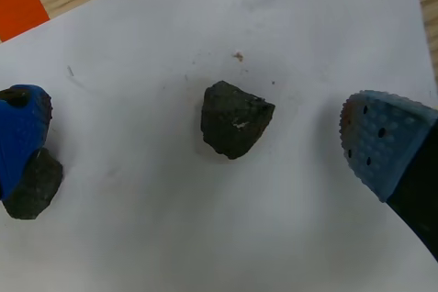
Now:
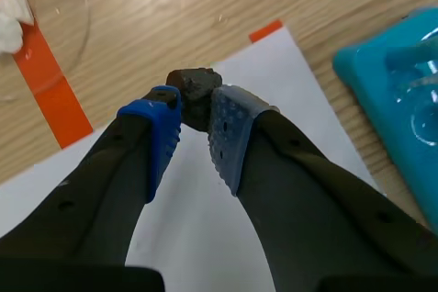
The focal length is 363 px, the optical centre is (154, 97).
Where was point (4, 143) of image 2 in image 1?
out of view
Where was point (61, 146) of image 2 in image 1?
[0, 36]
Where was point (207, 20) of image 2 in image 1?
out of view
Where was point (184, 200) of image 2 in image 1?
[177, 124]
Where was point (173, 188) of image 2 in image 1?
[163, 108]
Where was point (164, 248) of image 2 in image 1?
[145, 178]
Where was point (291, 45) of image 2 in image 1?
out of view
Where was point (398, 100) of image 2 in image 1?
out of view
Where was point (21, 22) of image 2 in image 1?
out of view
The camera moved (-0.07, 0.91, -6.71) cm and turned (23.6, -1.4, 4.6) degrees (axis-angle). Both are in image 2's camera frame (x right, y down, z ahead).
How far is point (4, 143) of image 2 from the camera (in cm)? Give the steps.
Match in image 1: out of view, so can't triangulate
Depth ≈ 19.3 cm
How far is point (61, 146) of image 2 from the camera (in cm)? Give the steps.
Match in image 1: (0, 36)
Lens distortion: small
Corrected for the turn = (0, 36) rotated by (-23.6, 1.4, -4.6) degrees = (9, 200)
Disparity in y = 200 - 146 = 54 px
Pixels from centre = 200 - 97 = 103 px
Depth = (focal length · move down - pixels from centre · move ahead) / disparity = (363 · 0.91 - 103 · (-6.71)) / 54 = (330.33 - (-691.13)) / 54 = 1021.46 / 54 = 18.9 cm
